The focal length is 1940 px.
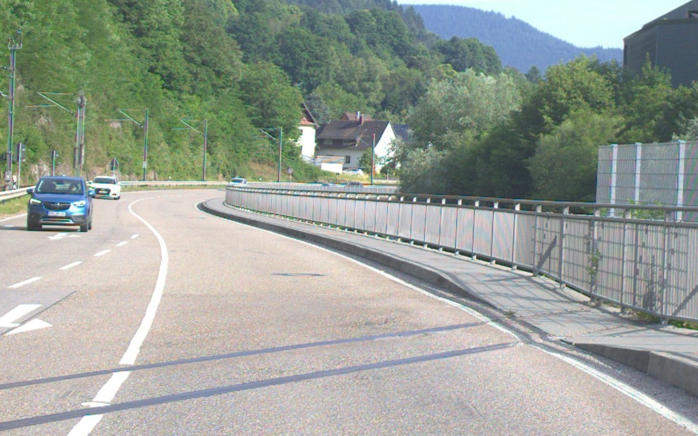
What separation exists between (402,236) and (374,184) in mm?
12590

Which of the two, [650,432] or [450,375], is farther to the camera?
[450,375]

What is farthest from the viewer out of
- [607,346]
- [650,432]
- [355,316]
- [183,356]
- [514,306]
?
[514,306]

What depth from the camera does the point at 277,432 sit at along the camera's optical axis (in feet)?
39.6

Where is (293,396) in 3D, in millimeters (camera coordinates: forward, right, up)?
(14137, -403, -1294)

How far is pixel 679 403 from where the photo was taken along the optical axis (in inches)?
547

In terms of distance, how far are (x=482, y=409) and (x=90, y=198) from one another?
143 feet

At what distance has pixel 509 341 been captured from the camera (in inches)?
763

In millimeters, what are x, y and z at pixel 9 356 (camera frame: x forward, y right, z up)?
(16527, -2881, -1170)

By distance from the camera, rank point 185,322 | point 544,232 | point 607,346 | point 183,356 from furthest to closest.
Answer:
point 544,232
point 185,322
point 607,346
point 183,356

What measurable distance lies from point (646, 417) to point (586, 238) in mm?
15084

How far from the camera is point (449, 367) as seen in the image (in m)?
16.3

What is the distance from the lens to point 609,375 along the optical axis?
15752 mm

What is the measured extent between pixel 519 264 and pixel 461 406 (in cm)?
1887

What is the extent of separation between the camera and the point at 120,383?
14.6 metres

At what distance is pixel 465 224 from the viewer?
40.4 m

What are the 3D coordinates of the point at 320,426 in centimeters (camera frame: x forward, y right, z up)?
(1247, -19, -133)

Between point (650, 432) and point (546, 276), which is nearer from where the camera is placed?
point (650, 432)

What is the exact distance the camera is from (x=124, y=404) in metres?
13.5

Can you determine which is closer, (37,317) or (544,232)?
(37,317)

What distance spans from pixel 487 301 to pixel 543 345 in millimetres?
5776

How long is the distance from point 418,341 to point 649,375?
3.64 metres

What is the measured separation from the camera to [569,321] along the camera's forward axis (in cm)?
2190
